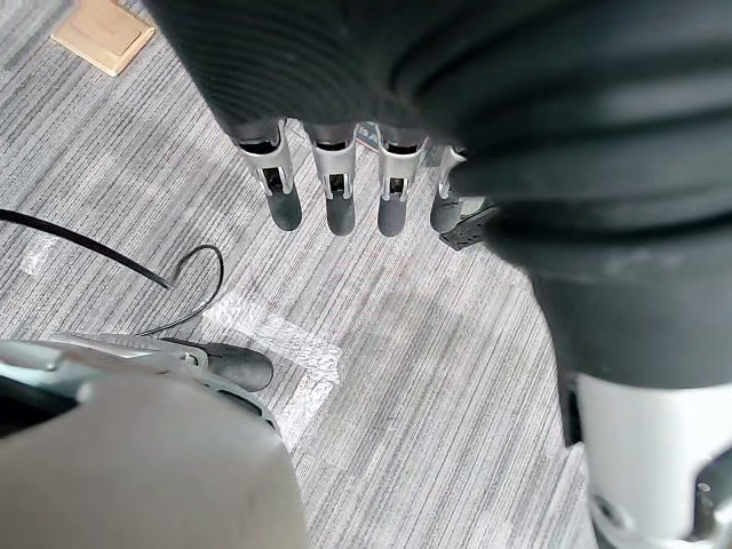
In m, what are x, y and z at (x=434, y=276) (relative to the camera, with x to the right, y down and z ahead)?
(0.111, -0.018, 0.666)

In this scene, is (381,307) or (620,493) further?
(381,307)

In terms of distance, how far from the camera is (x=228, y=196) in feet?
1.885

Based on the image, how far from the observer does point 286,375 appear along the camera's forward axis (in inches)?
22.80

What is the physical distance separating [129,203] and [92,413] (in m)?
0.525

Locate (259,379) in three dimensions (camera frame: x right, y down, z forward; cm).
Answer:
(-19.0, 15.1, 55.9)

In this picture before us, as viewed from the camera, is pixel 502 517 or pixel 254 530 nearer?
pixel 254 530

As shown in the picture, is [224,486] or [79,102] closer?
[224,486]

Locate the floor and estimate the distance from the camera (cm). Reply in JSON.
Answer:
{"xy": [402, 378], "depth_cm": 63.4}

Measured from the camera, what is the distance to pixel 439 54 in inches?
2.00

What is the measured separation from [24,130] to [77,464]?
2.155 ft

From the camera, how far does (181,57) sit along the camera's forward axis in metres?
0.072

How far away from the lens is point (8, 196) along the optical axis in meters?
0.496

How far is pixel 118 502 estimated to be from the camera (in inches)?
4.12

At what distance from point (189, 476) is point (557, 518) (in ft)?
2.747

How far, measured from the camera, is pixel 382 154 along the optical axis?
0.460 feet

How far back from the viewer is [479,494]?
665mm

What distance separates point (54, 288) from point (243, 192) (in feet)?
1.000
